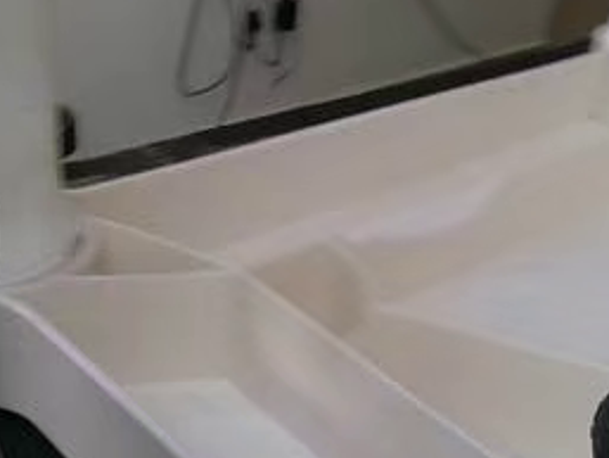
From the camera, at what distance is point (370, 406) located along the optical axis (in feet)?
0.672

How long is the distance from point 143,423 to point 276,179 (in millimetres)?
135

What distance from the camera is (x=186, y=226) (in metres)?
0.288

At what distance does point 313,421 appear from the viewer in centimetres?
21.8

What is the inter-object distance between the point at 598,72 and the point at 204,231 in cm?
20.2

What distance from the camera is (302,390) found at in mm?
221

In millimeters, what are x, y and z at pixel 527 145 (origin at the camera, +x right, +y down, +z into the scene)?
(82, -31, 375)

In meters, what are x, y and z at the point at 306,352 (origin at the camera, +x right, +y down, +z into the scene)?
(0.000, 0.028, 0.219)

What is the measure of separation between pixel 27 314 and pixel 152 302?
3.4 centimetres

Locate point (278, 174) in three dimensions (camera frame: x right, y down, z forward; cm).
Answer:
(-1.0, -1.7, 30.4)

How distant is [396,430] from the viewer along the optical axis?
200 mm

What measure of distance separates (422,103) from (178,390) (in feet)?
0.486

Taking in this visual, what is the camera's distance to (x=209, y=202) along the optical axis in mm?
292

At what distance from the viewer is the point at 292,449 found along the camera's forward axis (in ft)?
0.718

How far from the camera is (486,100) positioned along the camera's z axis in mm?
358

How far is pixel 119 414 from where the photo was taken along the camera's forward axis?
0.186 metres
